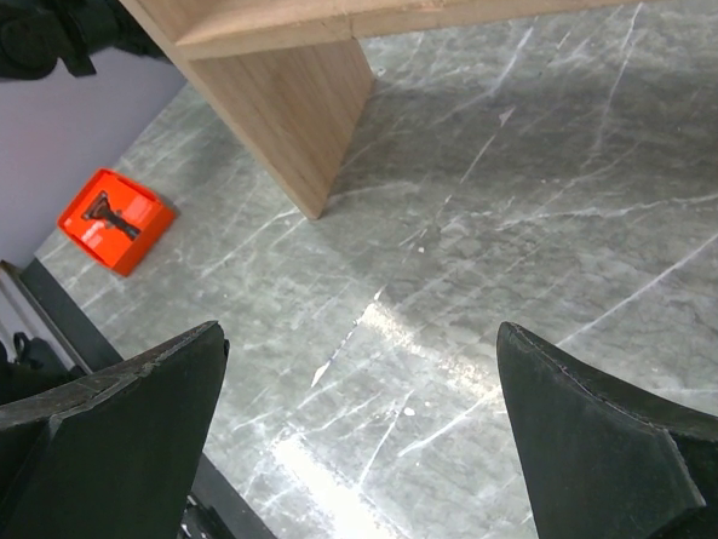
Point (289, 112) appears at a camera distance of 434 millimetres.
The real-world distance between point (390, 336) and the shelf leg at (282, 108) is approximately 221 millimetres.
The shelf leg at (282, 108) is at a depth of 425 millimetres.
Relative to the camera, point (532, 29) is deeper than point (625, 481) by 433 millimetres.
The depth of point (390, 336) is 398 millimetres.
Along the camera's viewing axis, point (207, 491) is 401 millimetres out.
